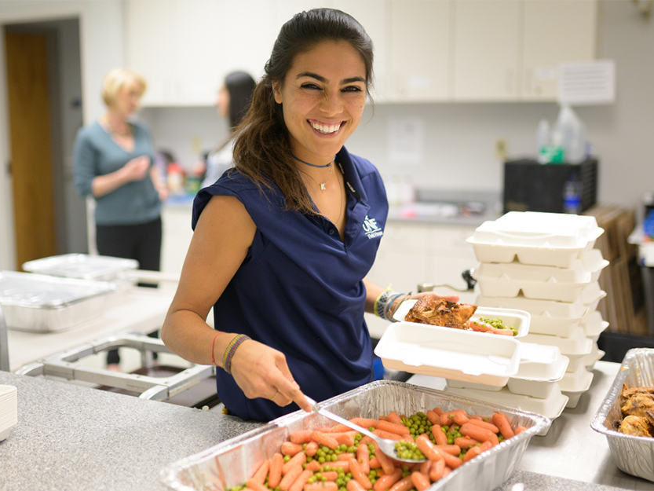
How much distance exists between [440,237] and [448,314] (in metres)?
2.66

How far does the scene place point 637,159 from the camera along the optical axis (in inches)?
150

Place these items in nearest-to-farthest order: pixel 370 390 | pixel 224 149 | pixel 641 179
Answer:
pixel 370 390 < pixel 224 149 < pixel 641 179

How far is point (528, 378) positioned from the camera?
1.22 metres

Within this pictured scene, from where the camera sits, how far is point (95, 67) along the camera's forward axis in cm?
478

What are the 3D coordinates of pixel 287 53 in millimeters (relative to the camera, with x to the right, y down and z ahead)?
(-81, -393, 1263)

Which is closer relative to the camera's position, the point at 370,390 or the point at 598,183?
the point at 370,390

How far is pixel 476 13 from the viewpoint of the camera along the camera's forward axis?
3770mm

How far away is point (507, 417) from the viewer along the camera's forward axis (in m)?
1.10

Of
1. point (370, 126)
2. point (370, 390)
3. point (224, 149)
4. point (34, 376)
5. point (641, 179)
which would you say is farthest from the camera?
point (370, 126)

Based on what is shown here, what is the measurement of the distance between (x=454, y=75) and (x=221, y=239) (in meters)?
3.05

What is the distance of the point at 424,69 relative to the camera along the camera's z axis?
3949mm

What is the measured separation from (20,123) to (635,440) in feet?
19.4

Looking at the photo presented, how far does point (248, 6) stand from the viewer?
4.34 m

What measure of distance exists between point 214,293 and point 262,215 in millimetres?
182

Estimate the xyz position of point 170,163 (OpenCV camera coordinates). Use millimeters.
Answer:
(-1289, -674, 5074)

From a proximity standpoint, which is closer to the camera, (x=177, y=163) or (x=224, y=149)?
(x=224, y=149)

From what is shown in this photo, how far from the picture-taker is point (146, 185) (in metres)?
3.57

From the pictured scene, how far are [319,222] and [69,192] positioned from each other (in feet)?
17.9

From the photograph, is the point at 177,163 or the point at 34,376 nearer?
the point at 34,376

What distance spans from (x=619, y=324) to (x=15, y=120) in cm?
525

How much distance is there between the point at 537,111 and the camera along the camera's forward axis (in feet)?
13.3

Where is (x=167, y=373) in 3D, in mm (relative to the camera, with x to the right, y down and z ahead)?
(-515, 413, 1986)
